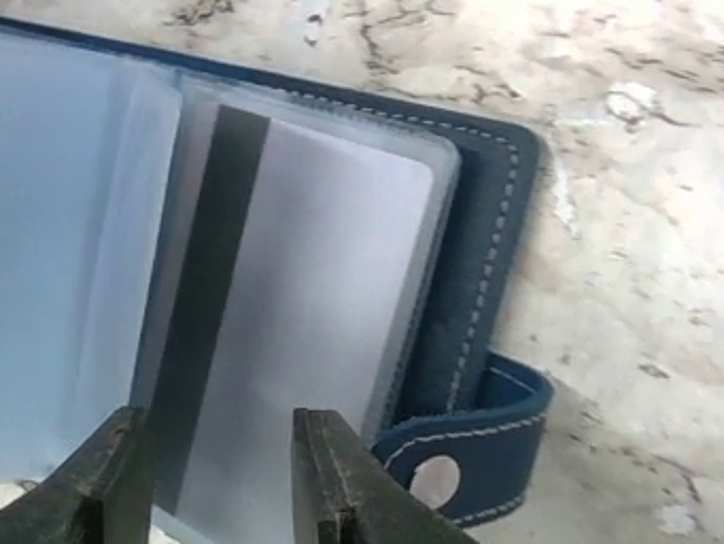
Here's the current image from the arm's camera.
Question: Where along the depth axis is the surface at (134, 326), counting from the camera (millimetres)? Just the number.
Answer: 177

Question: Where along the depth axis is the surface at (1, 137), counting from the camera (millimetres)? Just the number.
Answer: 170

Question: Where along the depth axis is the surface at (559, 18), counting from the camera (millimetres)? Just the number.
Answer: 165

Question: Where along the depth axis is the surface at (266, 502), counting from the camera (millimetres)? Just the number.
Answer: 179

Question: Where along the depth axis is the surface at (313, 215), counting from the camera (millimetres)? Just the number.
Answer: 170

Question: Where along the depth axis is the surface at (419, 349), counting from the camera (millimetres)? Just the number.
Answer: 171

